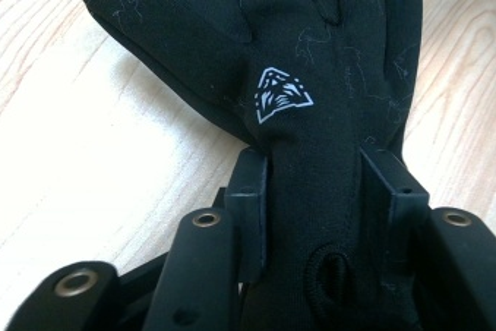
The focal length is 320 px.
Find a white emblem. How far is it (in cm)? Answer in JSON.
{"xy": [284, 95], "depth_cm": 9.0}
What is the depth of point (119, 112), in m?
0.116
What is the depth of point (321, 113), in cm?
8.9
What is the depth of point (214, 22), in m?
0.092
